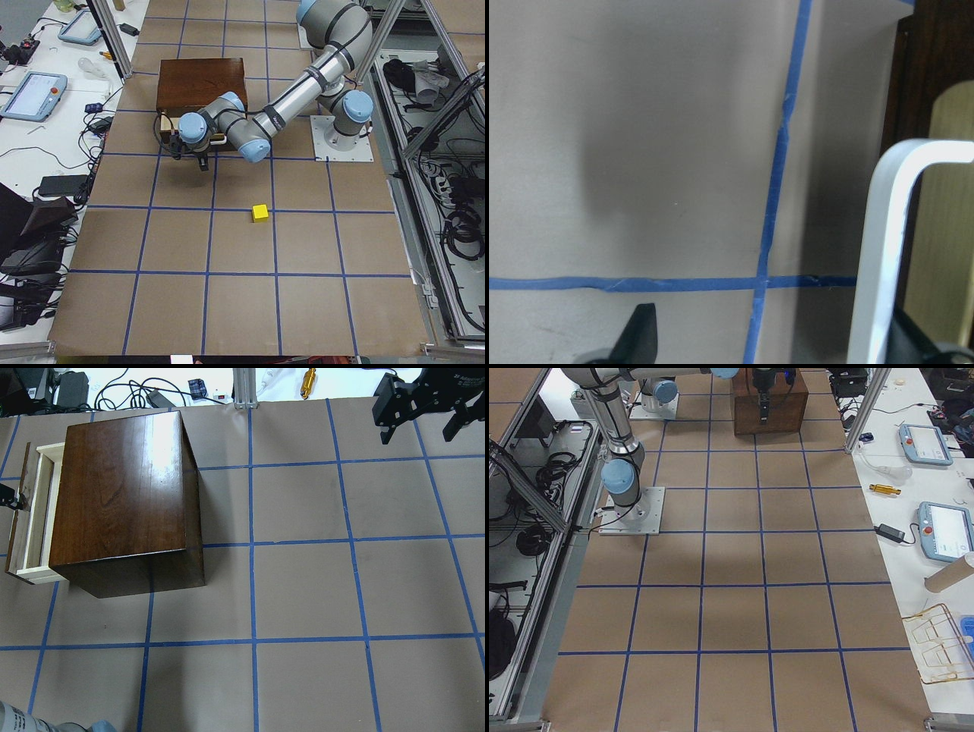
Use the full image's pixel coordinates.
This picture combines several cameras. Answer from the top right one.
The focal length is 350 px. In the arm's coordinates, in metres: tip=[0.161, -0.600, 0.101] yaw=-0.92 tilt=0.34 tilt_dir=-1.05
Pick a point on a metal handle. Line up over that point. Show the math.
Metal handle: at (879, 251)
Where the gripper would land: (701, 239)
Error right in the image ≈ 0.047 m
Error up in the image ≈ 0.028 m, ignoring height (the point only appears below the landing spot because of the viewpoint)
Image right, in the arm's axes = (cos(yaw), sin(yaw)) = (cos(-0.92), sin(-0.92)) = (0.606, -0.796)
Image up, in the arm's axes = (-sin(yaw), cos(yaw)) = (0.796, 0.606)
Move = error right × image right + error up × image up = 0.047 × (0.606, -0.796) + 0.028 × (0.796, 0.606) = (0.051, -0.020) m
Target = tip + move = (0.161, -0.600) + (0.051, -0.020) = (0.212, -0.620) m
Distance to move = √(0.051² + (-0.020)²) = 0.055 m
Lined up before the move (within 0.02 m)? 0.055 ≥ 0.02, so no
